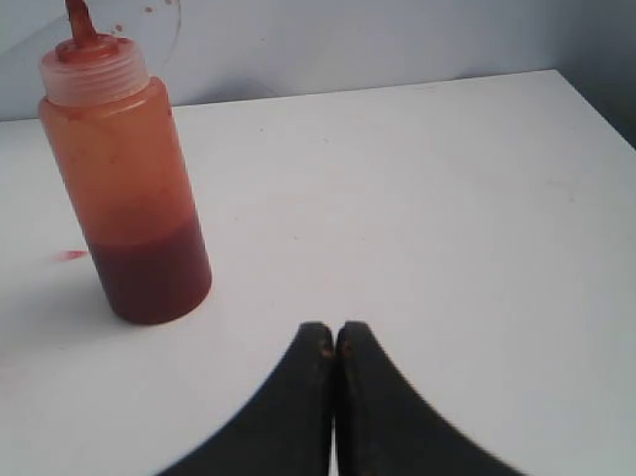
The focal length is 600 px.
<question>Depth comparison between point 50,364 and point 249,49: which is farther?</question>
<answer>point 249,49</answer>
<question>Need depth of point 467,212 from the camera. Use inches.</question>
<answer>18.7 in</answer>
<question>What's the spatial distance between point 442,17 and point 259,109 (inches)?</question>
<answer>8.9 in</answer>
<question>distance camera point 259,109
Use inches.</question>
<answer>27.0 in</answer>
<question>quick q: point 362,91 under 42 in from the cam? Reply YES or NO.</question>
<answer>YES</answer>
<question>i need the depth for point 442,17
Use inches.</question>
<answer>26.1 in</answer>
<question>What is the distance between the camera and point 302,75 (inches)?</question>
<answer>27.7 in</answer>
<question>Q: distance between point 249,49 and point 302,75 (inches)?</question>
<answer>2.6 in</answer>
